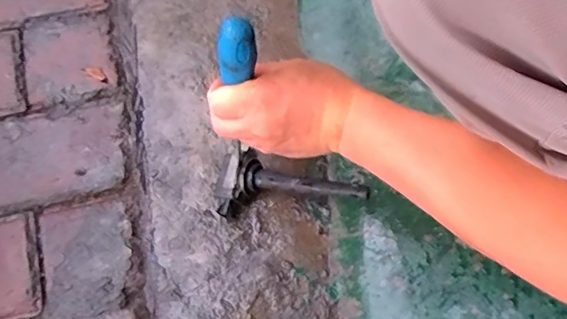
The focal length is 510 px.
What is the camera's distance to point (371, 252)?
0.517 m

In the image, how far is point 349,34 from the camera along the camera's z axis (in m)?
0.593

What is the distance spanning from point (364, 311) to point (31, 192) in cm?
38.3

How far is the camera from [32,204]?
553 mm

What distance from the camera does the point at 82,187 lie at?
1.837 ft

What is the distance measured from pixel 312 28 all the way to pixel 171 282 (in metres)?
0.334

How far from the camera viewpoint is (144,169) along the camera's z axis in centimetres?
56.7

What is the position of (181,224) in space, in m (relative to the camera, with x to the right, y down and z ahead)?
(-0.110, 0.071, 0.546)

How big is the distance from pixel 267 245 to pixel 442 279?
17.9 centimetres

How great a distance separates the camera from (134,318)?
0.517 meters

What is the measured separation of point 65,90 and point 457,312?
1.614 feet

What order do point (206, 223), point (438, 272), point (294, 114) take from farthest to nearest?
point (206, 223) → point (438, 272) → point (294, 114)

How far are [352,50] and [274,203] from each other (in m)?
0.198

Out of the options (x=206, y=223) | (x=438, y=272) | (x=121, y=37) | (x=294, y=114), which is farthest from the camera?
(x=121, y=37)

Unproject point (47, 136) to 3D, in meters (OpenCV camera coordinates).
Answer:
(-0.271, -0.026, 0.575)

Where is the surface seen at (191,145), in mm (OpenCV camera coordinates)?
(-104, -16, 574)

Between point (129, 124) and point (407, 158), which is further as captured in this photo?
point (129, 124)

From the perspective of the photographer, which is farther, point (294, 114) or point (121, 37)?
point (121, 37)

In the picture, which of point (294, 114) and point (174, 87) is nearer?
point (294, 114)

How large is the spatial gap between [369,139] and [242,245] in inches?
9.13

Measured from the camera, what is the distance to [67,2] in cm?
62.7

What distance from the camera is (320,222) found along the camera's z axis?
21.52 inches

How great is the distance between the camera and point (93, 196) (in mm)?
559
